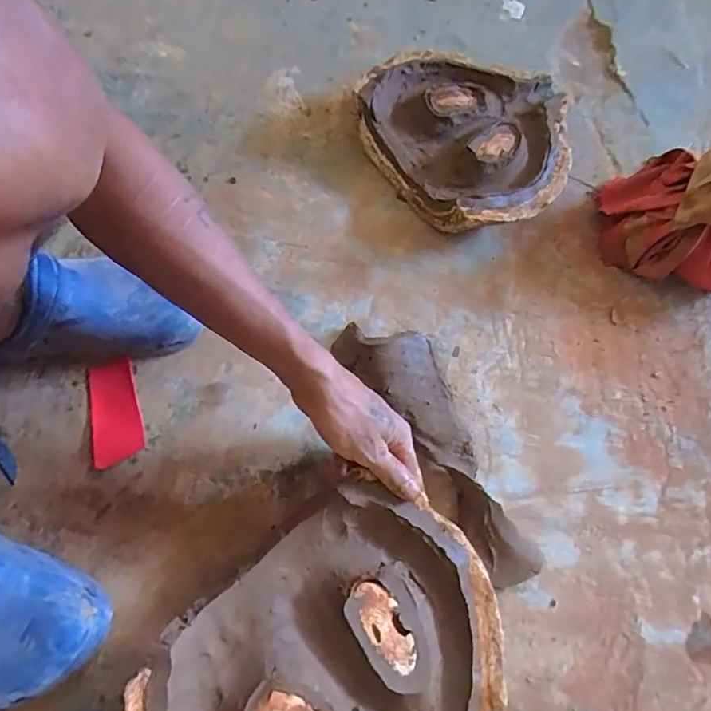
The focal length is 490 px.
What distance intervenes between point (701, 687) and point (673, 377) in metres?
0.289

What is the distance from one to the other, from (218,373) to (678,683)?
50.7cm

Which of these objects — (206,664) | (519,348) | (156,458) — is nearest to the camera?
(206,664)

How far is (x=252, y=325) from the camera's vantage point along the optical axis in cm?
37.7

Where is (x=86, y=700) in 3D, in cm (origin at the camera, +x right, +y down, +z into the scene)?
(-21.6, 27.7, 40.3)

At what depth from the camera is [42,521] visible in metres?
0.455

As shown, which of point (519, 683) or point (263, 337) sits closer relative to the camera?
point (263, 337)

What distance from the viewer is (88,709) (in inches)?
15.80

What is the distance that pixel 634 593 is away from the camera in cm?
45.9

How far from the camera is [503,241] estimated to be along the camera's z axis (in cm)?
60.3

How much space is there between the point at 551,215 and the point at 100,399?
0.559 meters

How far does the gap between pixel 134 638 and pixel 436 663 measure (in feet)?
0.839

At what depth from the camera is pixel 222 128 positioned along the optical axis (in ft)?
2.129

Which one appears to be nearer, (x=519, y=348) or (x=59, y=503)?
(x=59, y=503)

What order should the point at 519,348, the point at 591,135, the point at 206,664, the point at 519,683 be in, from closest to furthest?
the point at 206,664, the point at 519,683, the point at 519,348, the point at 591,135

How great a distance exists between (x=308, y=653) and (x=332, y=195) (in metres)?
0.485

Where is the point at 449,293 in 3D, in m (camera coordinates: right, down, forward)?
(0.109, -0.072, 0.568)

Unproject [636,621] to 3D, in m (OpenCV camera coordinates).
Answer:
(0.254, 0.240, 0.449)

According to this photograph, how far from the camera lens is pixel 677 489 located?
1.630ft

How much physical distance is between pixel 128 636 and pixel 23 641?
3.17 inches

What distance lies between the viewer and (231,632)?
15.31 inches

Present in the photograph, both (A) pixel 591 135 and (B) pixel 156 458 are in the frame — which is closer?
(B) pixel 156 458

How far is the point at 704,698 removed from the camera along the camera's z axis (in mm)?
426
